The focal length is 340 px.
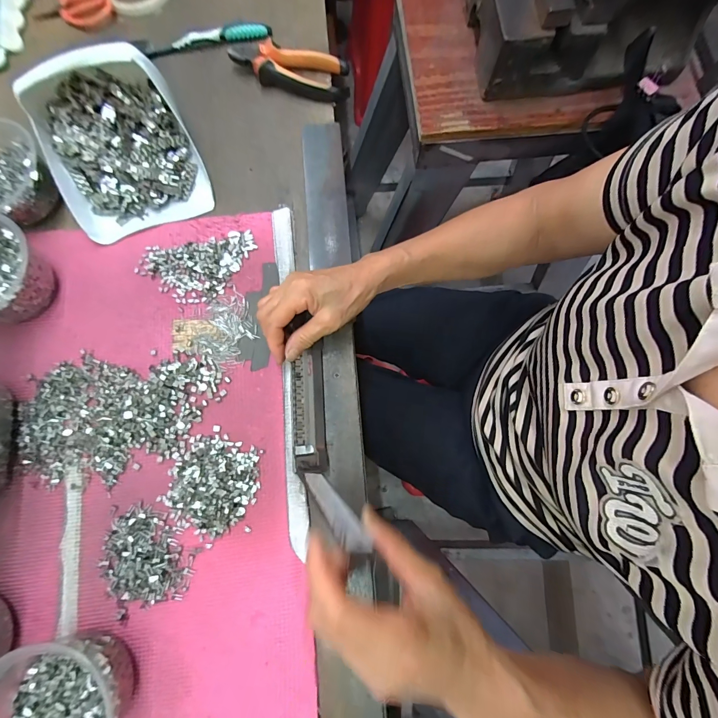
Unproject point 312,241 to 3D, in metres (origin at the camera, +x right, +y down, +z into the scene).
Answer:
(-0.055, -0.138, 0.402)

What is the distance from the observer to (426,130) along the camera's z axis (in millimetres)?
481

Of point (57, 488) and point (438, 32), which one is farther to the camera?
point (438, 32)

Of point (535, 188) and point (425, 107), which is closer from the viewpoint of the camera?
point (535, 188)

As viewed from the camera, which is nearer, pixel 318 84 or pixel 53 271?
pixel 53 271

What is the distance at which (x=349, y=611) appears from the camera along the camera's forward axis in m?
0.188

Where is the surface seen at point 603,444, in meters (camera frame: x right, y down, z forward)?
(0.171, 0.060, 0.239)

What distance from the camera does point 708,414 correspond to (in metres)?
0.176

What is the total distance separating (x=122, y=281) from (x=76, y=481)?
21.8 centimetres

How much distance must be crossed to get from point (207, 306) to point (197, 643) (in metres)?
0.329

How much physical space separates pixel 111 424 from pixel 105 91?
0.373 m

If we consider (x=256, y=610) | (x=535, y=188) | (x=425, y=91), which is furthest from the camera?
(x=425, y=91)

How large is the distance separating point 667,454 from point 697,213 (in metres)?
0.146

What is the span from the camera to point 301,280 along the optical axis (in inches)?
12.53

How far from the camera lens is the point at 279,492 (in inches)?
13.54

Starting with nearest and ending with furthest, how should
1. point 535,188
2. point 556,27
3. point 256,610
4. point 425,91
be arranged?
point 256,610
point 535,188
point 556,27
point 425,91

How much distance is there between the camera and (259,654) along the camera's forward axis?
1.031 feet

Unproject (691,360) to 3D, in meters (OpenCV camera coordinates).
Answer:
(0.175, 0.001, 0.180)

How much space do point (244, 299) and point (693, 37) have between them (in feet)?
2.212

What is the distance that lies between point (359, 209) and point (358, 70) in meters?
0.515

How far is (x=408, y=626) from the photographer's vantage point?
0.630 ft

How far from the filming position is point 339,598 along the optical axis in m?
0.192

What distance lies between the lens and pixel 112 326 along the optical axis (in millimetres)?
377
